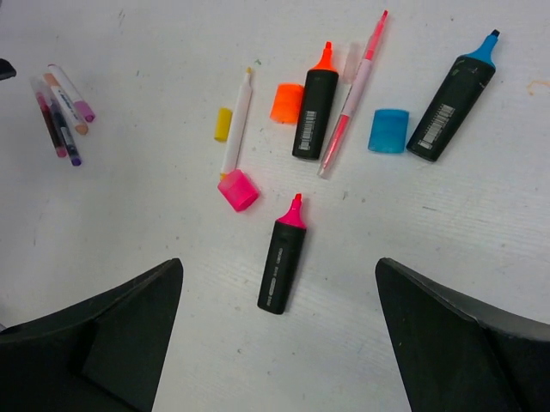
If someone pokes the right side of the blue highlighter @ (449,110) from the camera's perspective, does it slide farther or closer with respect to the orange highlighter @ (314,112)?
Closer.

Suppose a calibration error shifted a marker from the pink highlighter @ (273,287) to the blue highlighter @ (449,110). In which direction is the shift, right or left?
Right.

